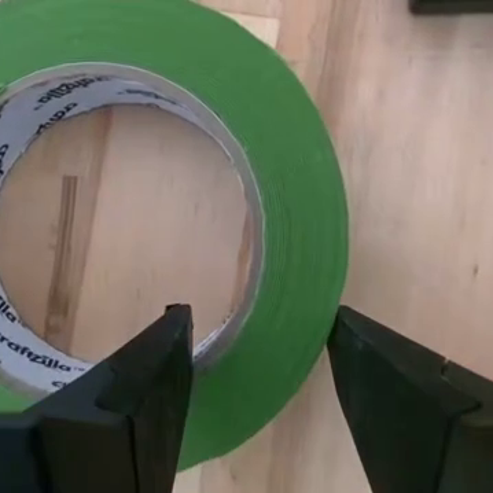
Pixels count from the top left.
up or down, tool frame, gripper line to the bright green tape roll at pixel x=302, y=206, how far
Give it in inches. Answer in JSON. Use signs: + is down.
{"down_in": -1.2}
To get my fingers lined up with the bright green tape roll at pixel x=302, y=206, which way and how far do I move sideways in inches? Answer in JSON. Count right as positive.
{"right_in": 0.3}
